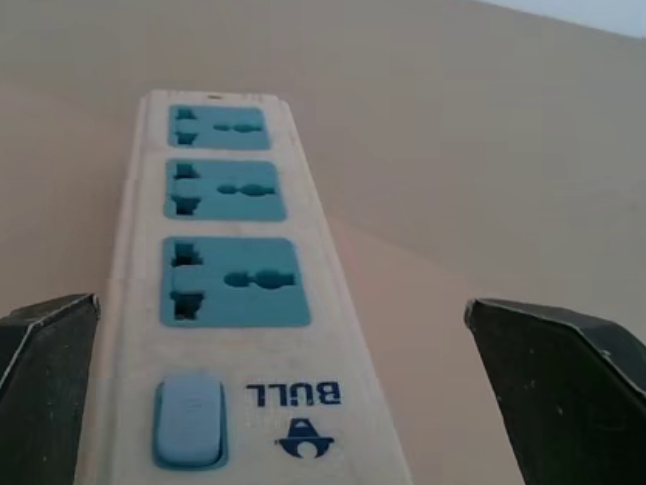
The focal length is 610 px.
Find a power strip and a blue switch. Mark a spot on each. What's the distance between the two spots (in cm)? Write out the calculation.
Power strip: at (239, 436), depth ~ 9.9 cm
Blue switch: at (191, 428), depth ~ 9.8 cm
Offset in the image plane ~ 0.8 cm
Depth offset = 9.9 - 9.8 = 0.1 cm
Straight-line distance = sqrt(offset in the image plane**2 + depth offset**2) = sqrt(0.8**2 + 0.1**2) = 0.8 cm
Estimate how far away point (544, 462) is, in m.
0.083
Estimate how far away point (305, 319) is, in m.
0.129
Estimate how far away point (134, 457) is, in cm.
9.4
